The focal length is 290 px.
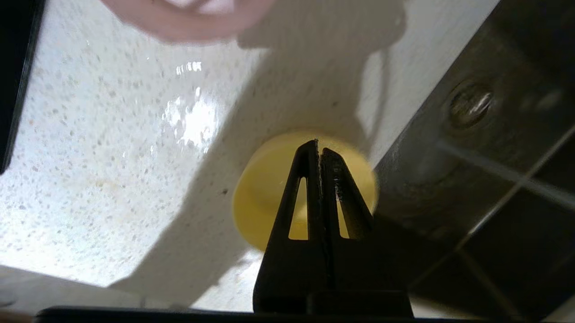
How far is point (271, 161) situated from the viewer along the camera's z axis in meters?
0.26

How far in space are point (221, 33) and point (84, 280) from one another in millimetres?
281

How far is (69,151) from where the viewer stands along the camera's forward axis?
234 mm

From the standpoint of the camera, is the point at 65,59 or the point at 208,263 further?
the point at 208,263

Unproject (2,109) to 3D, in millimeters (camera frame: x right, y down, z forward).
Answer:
(-207, -40, 209)

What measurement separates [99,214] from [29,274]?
0.336ft

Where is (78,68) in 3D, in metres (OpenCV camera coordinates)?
(-0.153, -0.070, 0.209)

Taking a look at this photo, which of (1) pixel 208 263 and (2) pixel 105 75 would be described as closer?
(2) pixel 105 75

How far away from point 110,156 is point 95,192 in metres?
0.04

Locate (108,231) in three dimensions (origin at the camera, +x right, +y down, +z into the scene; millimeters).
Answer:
(-171, 64, 275)

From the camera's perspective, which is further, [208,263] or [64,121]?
[208,263]

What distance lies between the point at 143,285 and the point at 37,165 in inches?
6.27

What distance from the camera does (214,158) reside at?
261 mm

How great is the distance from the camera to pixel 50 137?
0.23 m

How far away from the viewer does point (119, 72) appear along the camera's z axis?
0.706 ft

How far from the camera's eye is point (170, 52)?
0.22 m

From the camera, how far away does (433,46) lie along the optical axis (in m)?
0.26

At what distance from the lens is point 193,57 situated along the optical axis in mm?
221

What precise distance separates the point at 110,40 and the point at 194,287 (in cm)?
25.9

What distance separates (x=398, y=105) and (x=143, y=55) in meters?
0.23

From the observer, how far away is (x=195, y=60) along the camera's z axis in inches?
8.77
